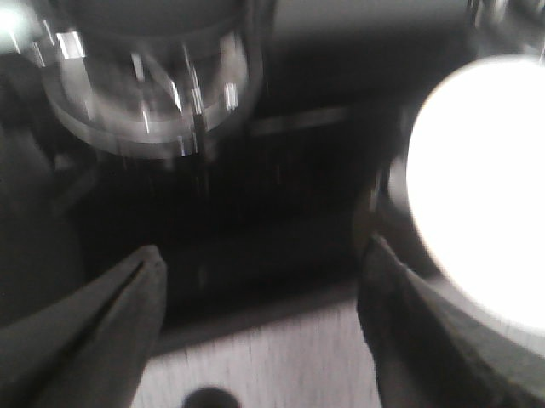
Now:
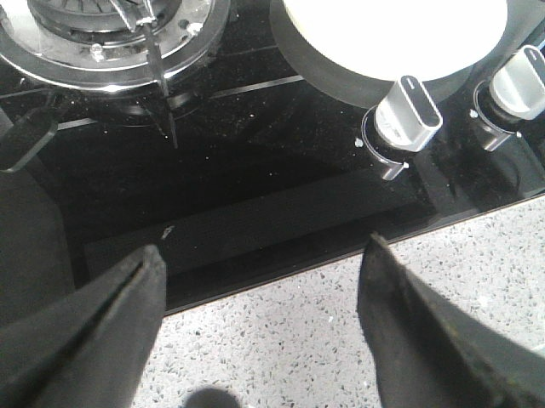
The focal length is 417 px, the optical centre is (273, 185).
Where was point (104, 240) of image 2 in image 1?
hidden
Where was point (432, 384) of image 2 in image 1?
on the gripper
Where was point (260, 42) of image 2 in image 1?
[284, 104]
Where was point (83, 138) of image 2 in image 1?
[128, 189]
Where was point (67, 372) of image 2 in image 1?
on the gripper
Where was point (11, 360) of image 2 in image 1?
on the gripper
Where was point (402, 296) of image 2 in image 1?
on the gripper
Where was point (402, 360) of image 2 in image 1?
on the gripper
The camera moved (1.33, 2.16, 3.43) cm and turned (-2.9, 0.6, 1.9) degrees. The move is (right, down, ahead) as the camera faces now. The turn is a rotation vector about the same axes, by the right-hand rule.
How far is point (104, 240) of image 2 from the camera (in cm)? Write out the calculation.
Match in image 1: hidden, so can't triangulate
Estimated depth ~ 24.4 cm
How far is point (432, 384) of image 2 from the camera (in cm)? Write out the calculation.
Match in image 1: it moves with the camera, so can't triangulate
Estimated depth ~ 7.8 cm
